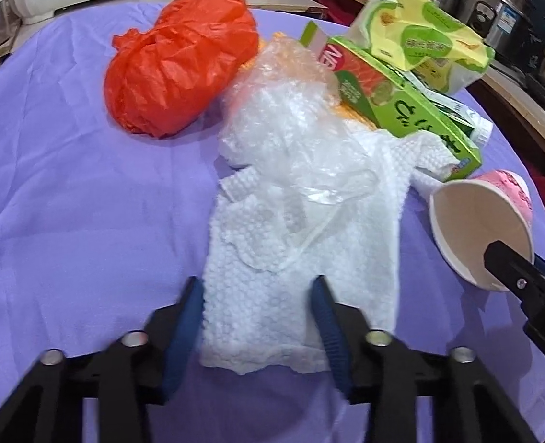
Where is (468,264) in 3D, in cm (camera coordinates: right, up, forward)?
(12.5, -2.9, 15.6)

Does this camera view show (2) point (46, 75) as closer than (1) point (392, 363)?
No

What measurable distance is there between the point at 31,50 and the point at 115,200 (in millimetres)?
288

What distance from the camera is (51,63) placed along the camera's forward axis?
20.2cm

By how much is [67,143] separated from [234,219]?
0.411ft

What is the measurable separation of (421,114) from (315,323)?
162 millimetres

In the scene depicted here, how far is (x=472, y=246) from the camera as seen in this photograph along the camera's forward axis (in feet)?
0.506

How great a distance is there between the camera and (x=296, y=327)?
12.0cm

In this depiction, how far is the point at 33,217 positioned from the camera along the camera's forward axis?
4.73 inches

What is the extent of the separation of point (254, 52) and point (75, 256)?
14.5cm

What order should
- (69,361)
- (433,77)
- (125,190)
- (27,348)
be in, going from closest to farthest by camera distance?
(69,361)
(27,348)
(125,190)
(433,77)

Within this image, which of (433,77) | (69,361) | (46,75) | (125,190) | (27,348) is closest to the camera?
(69,361)

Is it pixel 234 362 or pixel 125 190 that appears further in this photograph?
pixel 125 190

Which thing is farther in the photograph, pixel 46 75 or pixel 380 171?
pixel 46 75

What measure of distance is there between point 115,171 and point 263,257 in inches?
3.79

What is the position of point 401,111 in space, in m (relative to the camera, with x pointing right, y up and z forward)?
(0.095, 0.078, 0.189)

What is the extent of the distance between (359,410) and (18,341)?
156 millimetres

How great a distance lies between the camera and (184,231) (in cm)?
13.8

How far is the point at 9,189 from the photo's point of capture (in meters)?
0.124

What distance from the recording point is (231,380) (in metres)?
0.106

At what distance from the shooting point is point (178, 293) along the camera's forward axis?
4.76 inches

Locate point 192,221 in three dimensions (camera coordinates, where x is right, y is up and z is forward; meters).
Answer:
(-0.039, 0.000, 0.142)

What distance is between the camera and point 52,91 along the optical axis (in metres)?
0.178
